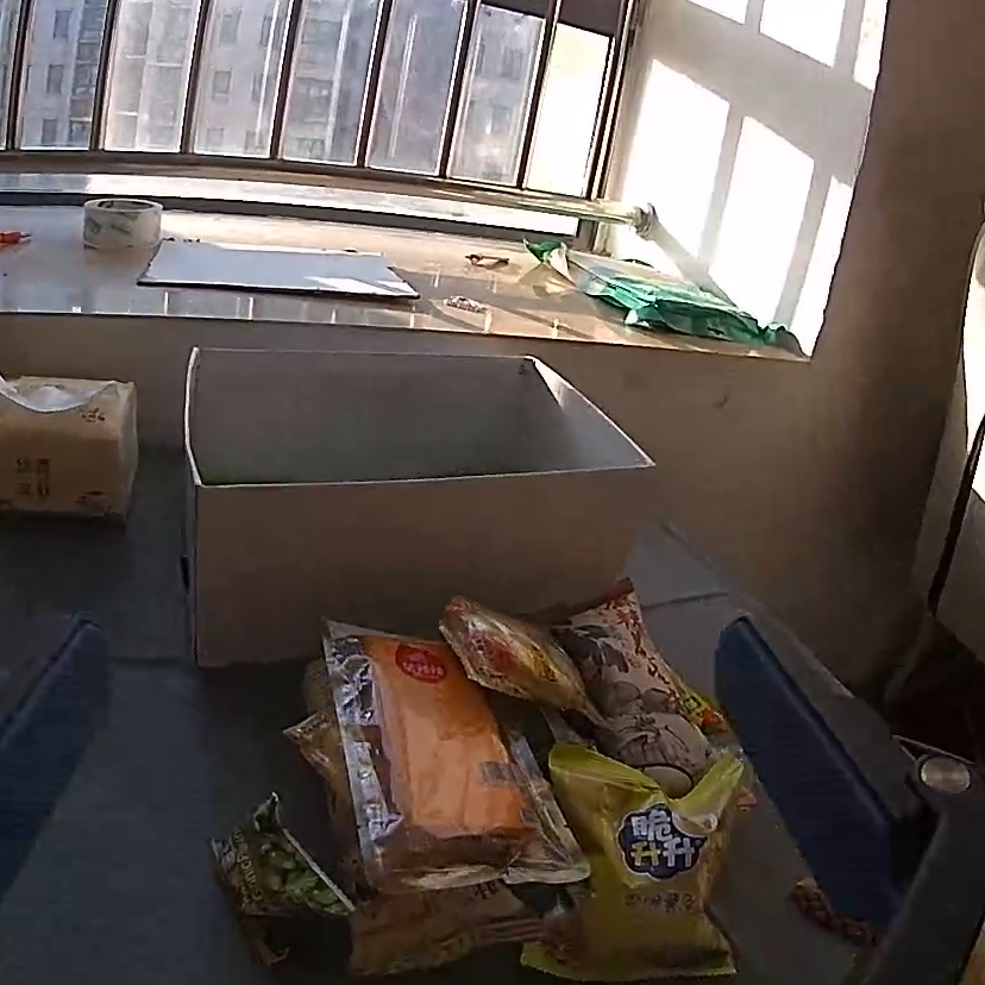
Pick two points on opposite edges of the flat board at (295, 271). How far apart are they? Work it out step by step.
Physical size ≈ 27.5 cm
Endpoints: (150, 262), (400, 278)
Size in the image = √((400 - 150)² + (278 - 262)²) = 251 px
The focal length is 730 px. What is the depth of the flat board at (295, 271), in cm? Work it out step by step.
Depth = focal length × physical size / size in the image = 730 × 27.5 / 251 = 80.0 cm
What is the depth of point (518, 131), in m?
1.075
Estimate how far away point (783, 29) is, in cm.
83.2
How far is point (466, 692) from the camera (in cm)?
31.5
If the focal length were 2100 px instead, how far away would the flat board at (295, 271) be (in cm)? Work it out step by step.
Depth = focal length × physical size / size in the image = 2100 × 27.5 / 251 = 230.1 cm
